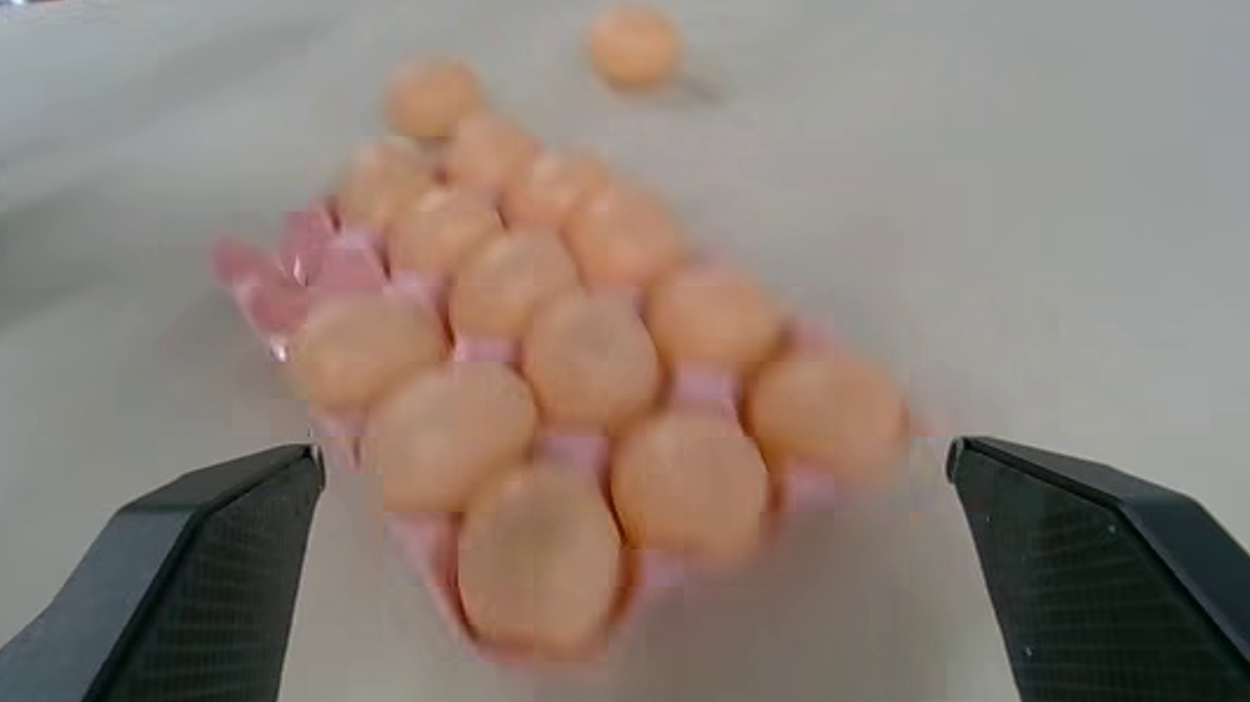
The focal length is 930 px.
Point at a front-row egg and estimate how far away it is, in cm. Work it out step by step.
Pixel: (539, 541)
Edges: (540, 463), (540, 649)
Size in the image = 649 - 463 = 186 px
Actual size ≈ 4.4 cm
Depth = focal length * actual size / size in the image = 930 * 4.4 / 186 = 22.0 cm
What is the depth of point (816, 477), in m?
0.243
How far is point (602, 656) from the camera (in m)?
0.242
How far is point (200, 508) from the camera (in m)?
0.075
